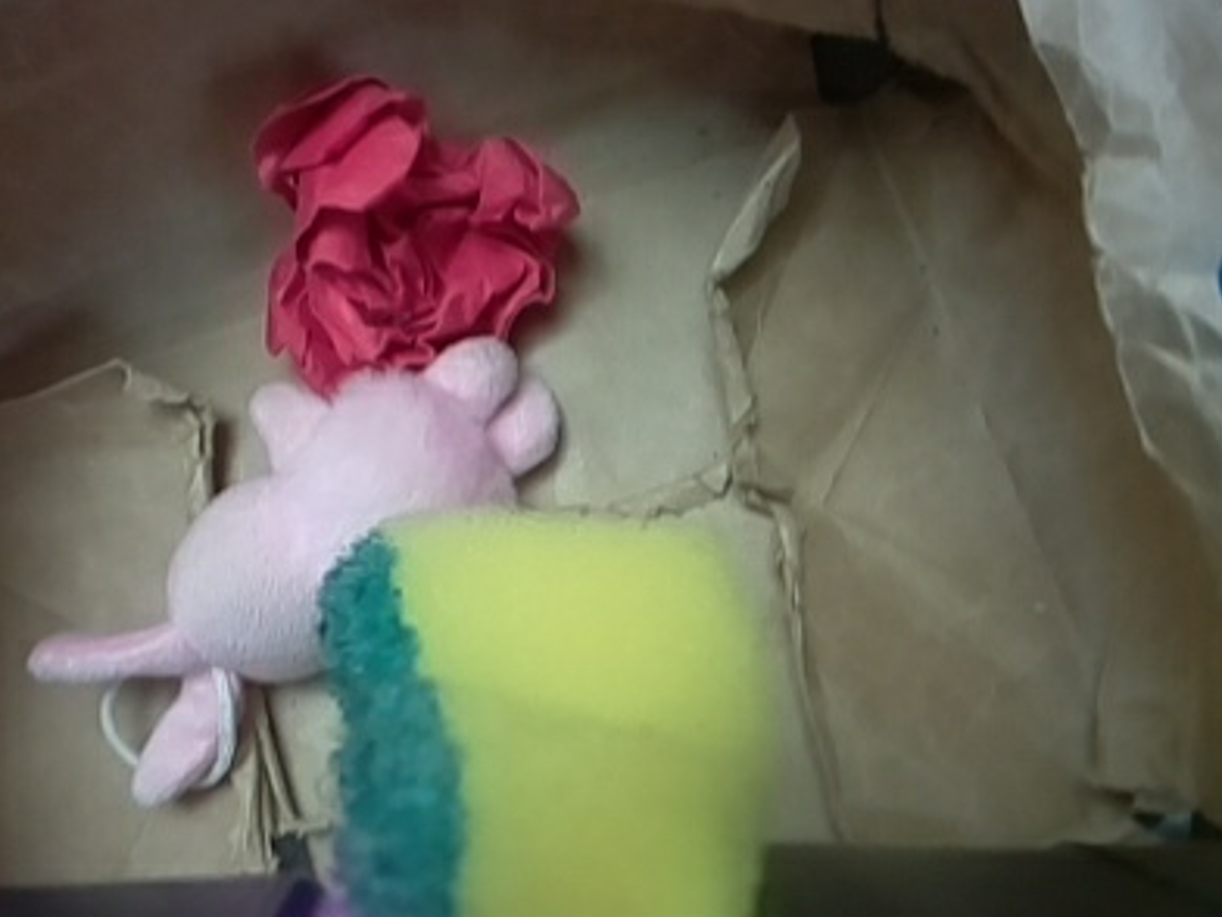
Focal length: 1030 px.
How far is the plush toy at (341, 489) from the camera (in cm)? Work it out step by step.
Physical size ≈ 8.9 cm
Endpoints: (142, 676), (499, 341)
Apparent size = √((499 − 142)² + (676 − 341)²) = 490 px
Distance = focal length × physical size ÷ apparent size = 1030 × 8.9 ÷ 490 = 18.7 cm
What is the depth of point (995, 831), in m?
0.190
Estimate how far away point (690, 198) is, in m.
0.208
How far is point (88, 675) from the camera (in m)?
0.183
